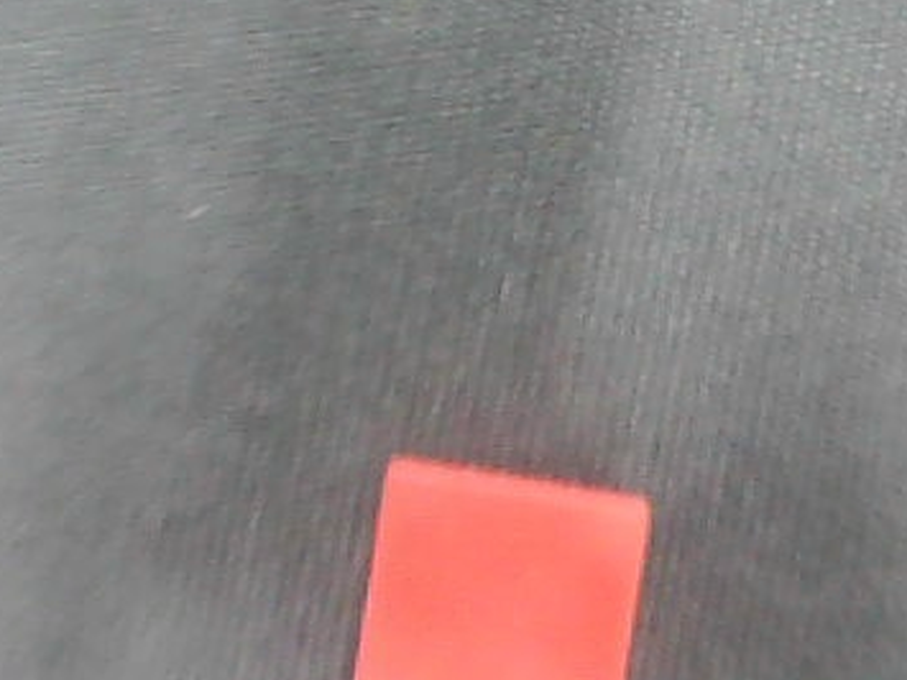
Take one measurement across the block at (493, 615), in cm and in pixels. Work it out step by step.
Real span ≈ 3.4 cm
Opposite edges: (366, 596), (631, 637)
Apparent span = √((631 − 366)² + (637 − 596)²) = 268 px
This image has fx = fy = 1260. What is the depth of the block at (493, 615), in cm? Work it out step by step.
Distance = focal length × real span / apparent span = 1260 × 3.4 / 268 = 16.0 cm
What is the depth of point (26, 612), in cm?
19.5
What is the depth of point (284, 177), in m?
0.196
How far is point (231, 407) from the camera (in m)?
0.196
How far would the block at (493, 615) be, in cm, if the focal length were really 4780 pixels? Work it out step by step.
Distance = focal length × real span / apparent span = 4780 × 3.4 / 268 = 60.6 cm
